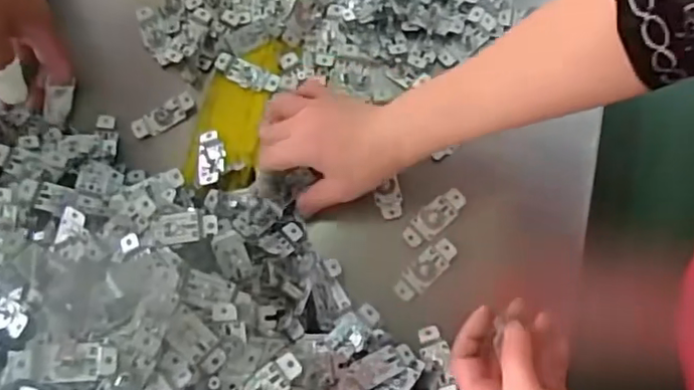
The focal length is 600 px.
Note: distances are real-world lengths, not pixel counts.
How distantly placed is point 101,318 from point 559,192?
0.42m

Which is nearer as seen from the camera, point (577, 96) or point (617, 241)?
point (577, 96)

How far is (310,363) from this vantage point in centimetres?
45.2

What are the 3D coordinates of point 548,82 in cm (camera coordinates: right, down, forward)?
(14.2, -7.9, 41.9)

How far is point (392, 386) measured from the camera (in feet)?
1.58

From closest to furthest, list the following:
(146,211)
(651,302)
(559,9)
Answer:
(559,9), (146,211), (651,302)

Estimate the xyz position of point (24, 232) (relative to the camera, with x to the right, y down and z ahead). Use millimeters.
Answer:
(-269, 32, 498)

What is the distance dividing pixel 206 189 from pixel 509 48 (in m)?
0.28

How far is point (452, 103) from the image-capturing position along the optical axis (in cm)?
45.1

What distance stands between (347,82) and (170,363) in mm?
307

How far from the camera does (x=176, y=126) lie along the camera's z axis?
0.58 meters

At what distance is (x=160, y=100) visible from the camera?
0.59m

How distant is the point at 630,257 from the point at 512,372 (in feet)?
0.73

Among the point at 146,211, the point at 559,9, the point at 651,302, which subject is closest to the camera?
the point at 559,9

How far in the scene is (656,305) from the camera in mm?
539

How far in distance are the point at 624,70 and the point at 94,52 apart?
49.5 cm

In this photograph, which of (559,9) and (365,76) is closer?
(559,9)

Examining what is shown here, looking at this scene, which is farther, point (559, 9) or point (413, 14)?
point (413, 14)

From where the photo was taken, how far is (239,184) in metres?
0.55

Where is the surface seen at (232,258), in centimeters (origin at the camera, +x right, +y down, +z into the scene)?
(-9.5, 5.3, 49.3)

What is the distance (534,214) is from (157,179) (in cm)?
36.0

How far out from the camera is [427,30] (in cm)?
58.2

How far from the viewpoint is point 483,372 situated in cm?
43.4
